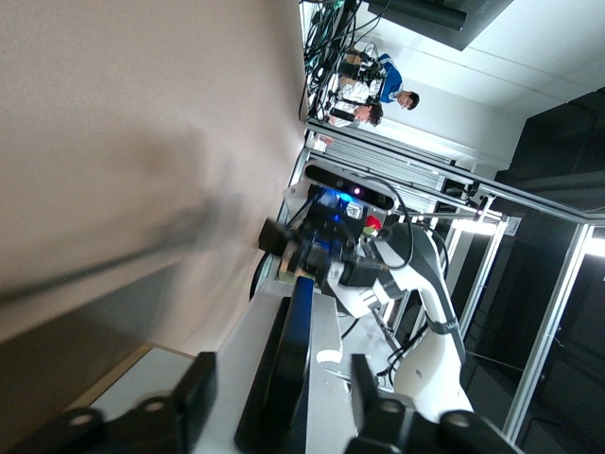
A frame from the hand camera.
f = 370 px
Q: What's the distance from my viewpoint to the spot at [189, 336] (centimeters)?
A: It's roughly 63.6 cm from the lens.
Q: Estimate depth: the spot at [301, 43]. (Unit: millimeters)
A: Roughly 775 mm.
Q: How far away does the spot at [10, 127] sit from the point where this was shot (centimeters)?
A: Roughly 15.5 cm from the viewpoint.
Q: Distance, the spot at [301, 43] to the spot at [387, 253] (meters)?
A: Estimated: 0.484 m.
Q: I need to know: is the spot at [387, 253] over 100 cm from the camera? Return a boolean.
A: false
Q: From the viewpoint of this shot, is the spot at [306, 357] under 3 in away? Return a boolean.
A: false
